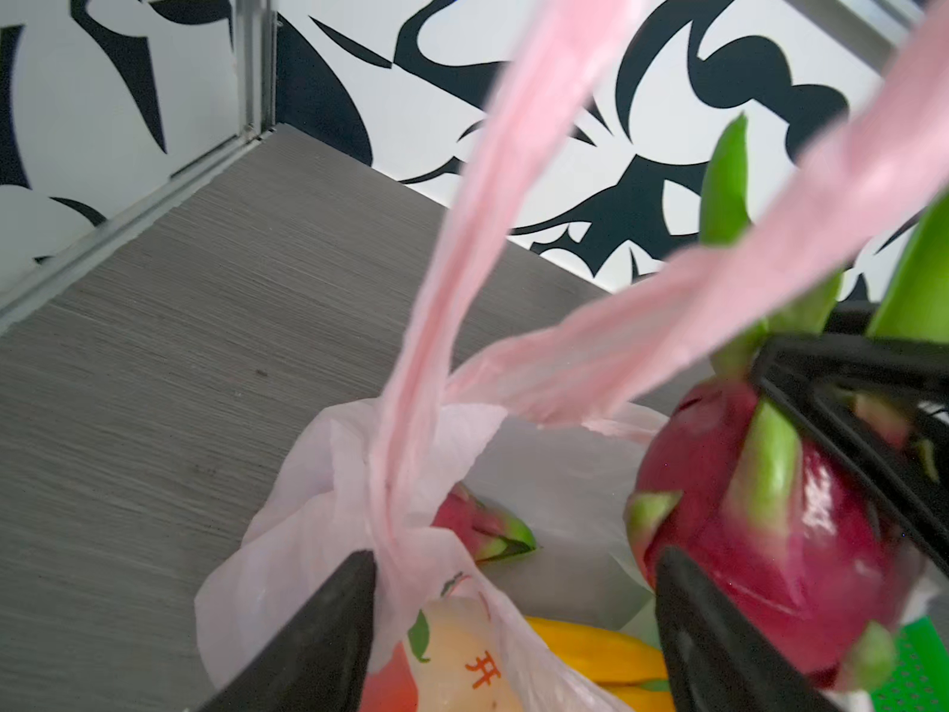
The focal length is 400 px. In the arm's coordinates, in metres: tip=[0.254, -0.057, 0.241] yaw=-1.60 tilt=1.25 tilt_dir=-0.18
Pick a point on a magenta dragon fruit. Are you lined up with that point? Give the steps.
Magenta dragon fruit: pixel (794, 529)
Going straight down, the gripper lands at: (348, 684)
Error right in the image ≈ 0.076 m
Error up in the image ≈ 0.012 m
Image right, in the arm's axes = (cos(yaw), sin(yaw)) = (cos(-1.60), sin(-1.60)) = (-0.029, -1.000)
Image up, in the arm's axes = (-sin(yaw), cos(yaw)) = (1.000, -0.029)
Move = error right × image right + error up × image up = 0.076 × (-0.029, -1.000) + 0.012 × (1.000, -0.029) = (0.010, -0.076) m
New position = tip + move = (0.254, -0.057) + (0.010, -0.076) = (0.264, -0.133) m
Length of the move = √(0.010² + (-0.076)²) = 0.077 m
Lined up (within 0.02 m)? 0.077 ≥ 0.02, so no
